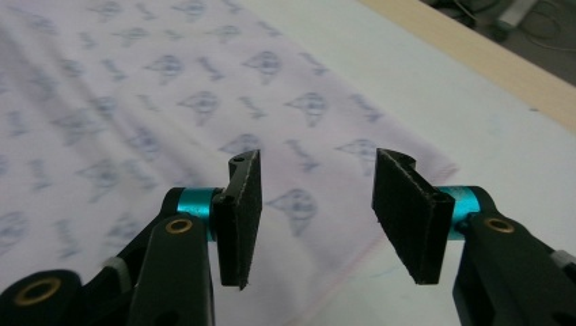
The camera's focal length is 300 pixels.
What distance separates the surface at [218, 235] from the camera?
7.8 cm
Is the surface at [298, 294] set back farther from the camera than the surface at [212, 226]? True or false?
true
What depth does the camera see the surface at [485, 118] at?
22.9 cm
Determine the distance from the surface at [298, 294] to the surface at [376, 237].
6.0 cm
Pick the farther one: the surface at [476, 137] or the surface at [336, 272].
the surface at [476, 137]
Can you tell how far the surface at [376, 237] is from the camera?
18.3 cm
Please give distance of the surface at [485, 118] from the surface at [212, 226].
23.6 cm
